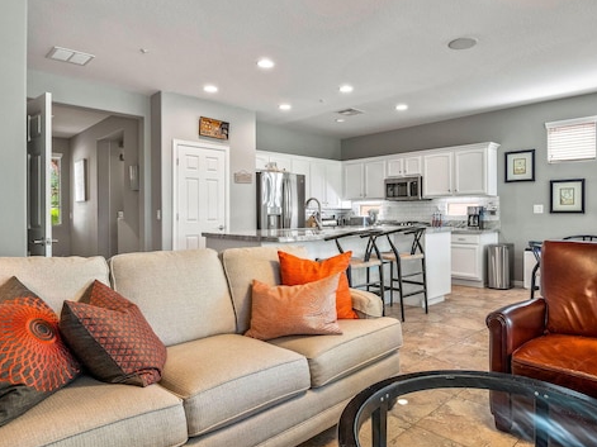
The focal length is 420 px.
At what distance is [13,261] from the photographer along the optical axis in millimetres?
1891

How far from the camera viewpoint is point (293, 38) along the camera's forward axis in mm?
3679

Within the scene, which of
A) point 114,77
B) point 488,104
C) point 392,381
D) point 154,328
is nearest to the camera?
point 392,381

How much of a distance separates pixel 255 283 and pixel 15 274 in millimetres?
1077

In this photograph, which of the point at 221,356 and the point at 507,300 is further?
the point at 507,300

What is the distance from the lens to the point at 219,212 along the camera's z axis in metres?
5.92

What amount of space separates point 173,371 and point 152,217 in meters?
4.13

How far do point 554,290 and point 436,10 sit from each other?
2.20m

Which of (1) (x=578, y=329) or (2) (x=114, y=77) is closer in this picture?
(1) (x=578, y=329)

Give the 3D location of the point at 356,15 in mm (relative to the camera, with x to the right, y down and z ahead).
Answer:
(465, -1635, 3207)

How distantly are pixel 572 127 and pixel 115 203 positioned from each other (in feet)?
22.3

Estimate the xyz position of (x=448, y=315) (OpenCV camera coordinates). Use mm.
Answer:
(1583, 973, 4261)

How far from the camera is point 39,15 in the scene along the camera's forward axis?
3402 mm

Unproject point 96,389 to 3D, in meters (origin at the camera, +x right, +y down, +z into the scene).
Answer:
(-0.69, 0.58, 1.53)

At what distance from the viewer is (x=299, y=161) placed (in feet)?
24.2

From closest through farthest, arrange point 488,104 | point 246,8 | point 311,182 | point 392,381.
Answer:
point 392,381 → point 246,8 → point 488,104 → point 311,182

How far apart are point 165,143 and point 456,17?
370cm

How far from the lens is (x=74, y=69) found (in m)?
4.62

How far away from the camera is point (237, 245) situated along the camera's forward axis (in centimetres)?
432

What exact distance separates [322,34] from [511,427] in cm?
322

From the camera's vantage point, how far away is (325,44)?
3795 millimetres

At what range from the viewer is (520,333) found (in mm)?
2070

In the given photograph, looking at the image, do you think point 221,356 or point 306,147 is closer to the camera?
point 221,356
